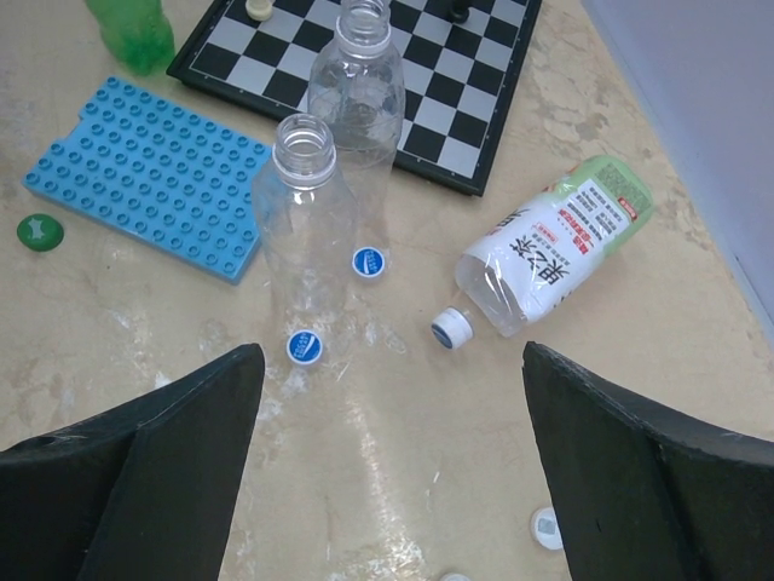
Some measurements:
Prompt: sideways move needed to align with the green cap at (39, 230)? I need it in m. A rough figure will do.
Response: left: 0.28 m

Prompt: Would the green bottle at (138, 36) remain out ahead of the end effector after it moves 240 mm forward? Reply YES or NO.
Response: YES

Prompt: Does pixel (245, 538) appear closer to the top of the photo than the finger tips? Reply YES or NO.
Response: NO

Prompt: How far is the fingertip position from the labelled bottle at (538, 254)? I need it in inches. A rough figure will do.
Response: about 10 in

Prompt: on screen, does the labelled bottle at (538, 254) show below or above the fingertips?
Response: above

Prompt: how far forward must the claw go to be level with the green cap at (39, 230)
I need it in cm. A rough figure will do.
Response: about 20 cm

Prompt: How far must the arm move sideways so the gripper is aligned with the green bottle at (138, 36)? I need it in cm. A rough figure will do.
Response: left: 23 cm

